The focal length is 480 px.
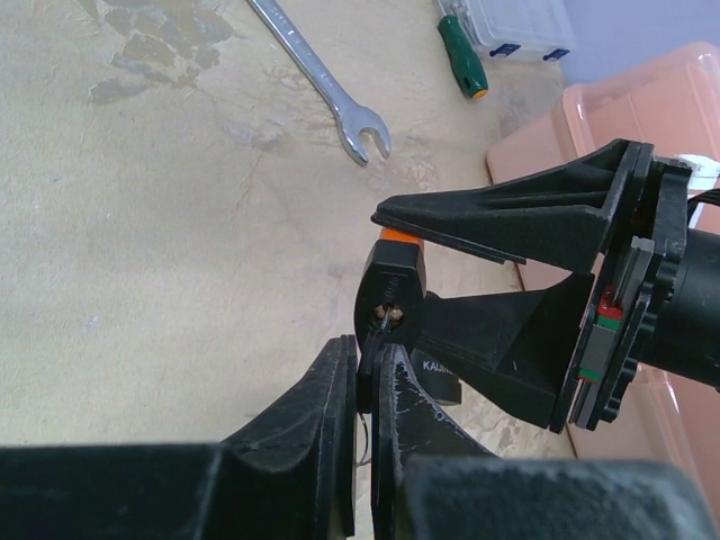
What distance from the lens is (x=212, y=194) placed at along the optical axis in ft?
1.03

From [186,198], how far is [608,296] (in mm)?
246

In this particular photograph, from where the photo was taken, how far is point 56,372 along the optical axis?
0.25m

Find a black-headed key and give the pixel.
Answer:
(369, 377)

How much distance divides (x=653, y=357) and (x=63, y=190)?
291mm

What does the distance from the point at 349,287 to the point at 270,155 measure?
109 mm

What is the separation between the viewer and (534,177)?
192 millimetres

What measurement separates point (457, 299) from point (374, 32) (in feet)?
1.05

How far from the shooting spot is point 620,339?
5.98 inches

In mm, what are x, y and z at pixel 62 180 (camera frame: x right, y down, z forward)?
(-157, -47, 267)

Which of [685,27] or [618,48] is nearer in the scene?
[685,27]

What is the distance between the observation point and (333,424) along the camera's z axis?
0.272ft

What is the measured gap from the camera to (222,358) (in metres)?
0.30

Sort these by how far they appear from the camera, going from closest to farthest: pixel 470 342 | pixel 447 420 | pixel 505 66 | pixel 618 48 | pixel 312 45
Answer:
pixel 447 420 → pixel 470 342 → pixel 312 45 → pixel 505 66 → pixel 618 48

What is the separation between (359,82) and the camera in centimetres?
41.4

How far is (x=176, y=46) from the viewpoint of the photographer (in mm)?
322

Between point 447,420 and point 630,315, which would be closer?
point 447,420

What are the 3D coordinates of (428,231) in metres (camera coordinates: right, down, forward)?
(0.025, -0.014, 0.173)
